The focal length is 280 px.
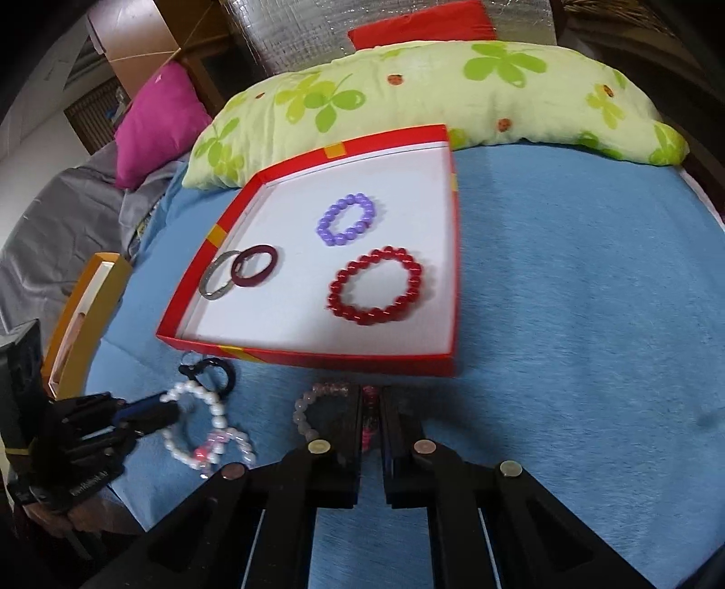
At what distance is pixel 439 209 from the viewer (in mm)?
209

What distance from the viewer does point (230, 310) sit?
0.23m

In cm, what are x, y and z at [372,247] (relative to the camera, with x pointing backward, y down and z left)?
(-20.9, -5.5, -0.4)

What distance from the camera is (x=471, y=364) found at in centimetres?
14.5

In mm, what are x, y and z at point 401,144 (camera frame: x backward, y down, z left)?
(-274, -201, -39)

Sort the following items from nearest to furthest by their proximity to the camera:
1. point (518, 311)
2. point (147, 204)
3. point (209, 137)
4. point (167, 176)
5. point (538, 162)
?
point (518, 311)
point (538, 162)
point (209, 137)
point (147, 204)
point (167, 176)

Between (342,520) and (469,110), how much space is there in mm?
373

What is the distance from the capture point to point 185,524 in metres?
0.04

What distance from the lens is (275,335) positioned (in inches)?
7.76

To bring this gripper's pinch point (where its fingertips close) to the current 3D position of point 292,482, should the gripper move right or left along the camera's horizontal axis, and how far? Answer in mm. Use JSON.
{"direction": "left", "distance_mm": 21}

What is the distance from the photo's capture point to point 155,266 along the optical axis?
1.256ft

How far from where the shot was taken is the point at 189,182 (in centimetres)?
38.8

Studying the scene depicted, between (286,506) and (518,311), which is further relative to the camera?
(518,311)

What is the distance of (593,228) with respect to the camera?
0.16 meters

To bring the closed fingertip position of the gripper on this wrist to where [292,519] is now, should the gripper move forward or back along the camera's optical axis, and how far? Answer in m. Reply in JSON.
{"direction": "back", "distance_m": 0.080}

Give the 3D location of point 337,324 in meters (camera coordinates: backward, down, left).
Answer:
(-0.183, 0.003, 0.019)

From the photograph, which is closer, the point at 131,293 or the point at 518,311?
the point at 518,311

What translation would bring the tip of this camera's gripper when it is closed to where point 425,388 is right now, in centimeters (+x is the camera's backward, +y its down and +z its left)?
(-1.7, 0.1, -3.0)

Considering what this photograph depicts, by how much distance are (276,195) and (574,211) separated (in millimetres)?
336

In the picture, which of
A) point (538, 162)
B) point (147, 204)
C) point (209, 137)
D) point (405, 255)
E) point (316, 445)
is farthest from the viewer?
point (147, 204)

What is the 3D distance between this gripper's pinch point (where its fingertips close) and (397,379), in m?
0.03

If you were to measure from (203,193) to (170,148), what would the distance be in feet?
1.10

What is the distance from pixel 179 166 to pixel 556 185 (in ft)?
2.77

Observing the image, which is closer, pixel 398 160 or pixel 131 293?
pixel 398 160

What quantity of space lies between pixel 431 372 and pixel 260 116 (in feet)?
1.42

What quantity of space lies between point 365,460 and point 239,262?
21.5cm

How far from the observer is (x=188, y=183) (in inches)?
15.31
